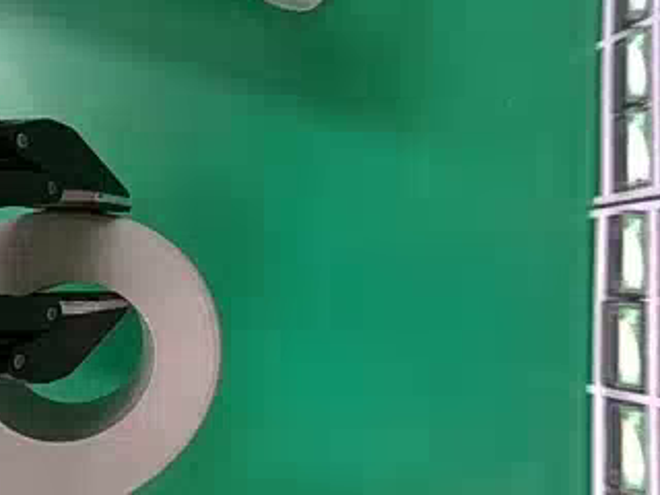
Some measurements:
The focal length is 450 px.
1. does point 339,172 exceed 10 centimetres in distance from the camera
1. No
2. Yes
2.
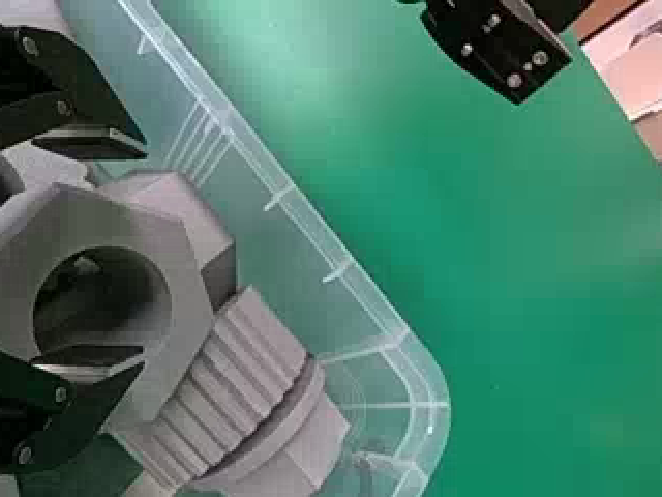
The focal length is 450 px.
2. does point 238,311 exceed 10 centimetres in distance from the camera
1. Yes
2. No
1.
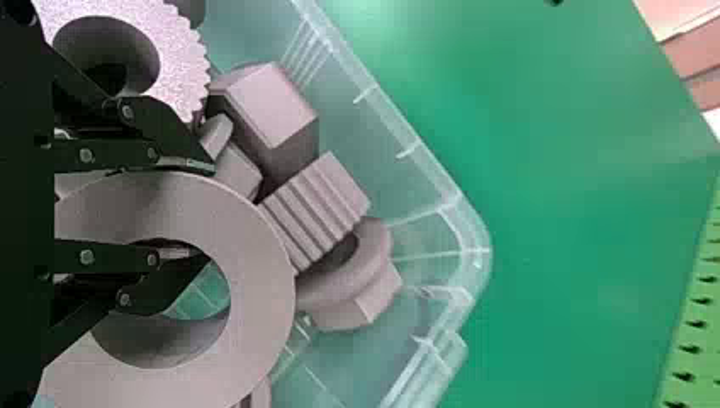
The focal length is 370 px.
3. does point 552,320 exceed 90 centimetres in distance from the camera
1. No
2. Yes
1.
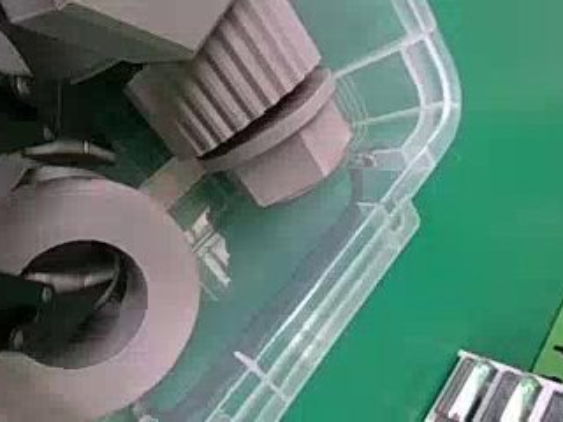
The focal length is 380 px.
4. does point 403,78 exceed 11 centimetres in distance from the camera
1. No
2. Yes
2.
